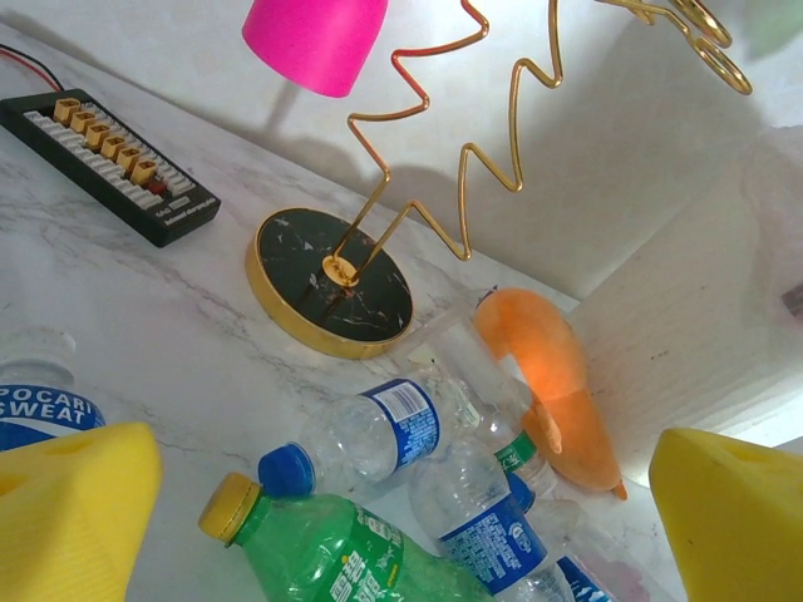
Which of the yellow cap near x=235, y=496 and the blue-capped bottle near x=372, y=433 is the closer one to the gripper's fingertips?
the yellow cap

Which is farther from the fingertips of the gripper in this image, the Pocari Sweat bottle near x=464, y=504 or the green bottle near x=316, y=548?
the Pocari Sweat bottle

